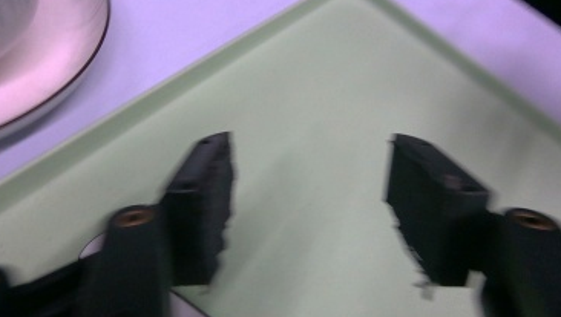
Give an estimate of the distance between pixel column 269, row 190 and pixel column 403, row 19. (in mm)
about 214 mm
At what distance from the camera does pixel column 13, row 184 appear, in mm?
about 141 mm
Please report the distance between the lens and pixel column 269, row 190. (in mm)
about 183 mm
